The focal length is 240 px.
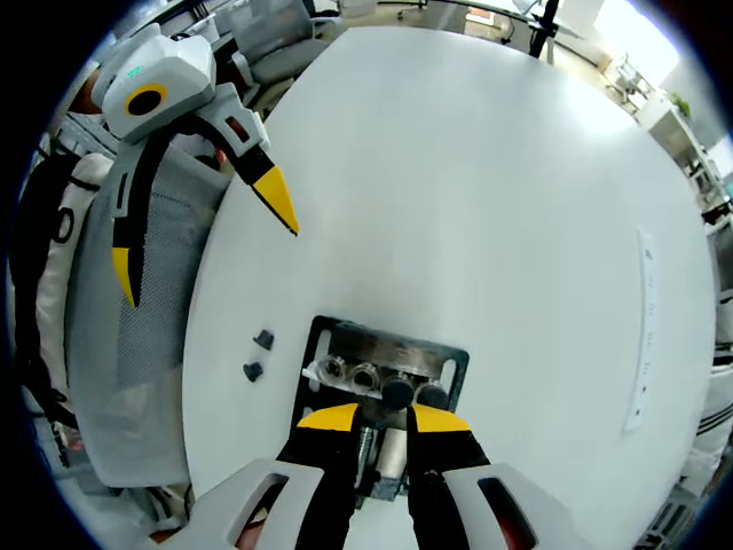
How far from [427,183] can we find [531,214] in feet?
0.384

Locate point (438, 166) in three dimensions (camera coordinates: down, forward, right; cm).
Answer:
(-13.2, 22.6, 6.2)

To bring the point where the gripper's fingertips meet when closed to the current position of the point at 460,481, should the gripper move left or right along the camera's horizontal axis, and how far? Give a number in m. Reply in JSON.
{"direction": "right", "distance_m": 0.018}

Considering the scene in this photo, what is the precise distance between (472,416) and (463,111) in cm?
35.1

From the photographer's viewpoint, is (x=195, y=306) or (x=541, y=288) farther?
(x=195, y=306)

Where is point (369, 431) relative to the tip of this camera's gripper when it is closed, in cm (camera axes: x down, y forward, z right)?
(4.0, 3.2, -1.1)

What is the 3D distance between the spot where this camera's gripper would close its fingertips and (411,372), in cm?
3.6

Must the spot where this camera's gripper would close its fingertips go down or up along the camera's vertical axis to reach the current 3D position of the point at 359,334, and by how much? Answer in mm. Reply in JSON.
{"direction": "up", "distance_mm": 33}

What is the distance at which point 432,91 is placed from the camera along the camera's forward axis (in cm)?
24.6

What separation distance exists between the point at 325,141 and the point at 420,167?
0.116 meters

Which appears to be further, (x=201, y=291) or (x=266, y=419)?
(x=201, y=291)

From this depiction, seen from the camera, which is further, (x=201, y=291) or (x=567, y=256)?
(x=201, y=291)

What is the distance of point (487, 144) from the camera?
0.228m

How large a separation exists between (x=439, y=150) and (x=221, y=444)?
415 millimetres

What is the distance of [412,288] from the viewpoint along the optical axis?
210mm

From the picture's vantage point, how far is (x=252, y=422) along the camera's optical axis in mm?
200

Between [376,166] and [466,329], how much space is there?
0.184m

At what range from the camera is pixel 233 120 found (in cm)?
11.1

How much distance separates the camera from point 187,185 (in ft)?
0.677

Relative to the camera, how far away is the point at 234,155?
12.2 centimetres

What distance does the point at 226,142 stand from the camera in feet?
0.383

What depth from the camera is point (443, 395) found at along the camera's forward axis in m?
0.135

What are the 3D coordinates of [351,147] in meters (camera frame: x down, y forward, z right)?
(-0.162, 0.237, -0.031)

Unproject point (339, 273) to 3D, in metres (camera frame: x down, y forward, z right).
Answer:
(-0.017, 0.216, -0.035)

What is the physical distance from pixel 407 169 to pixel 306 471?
0.254m
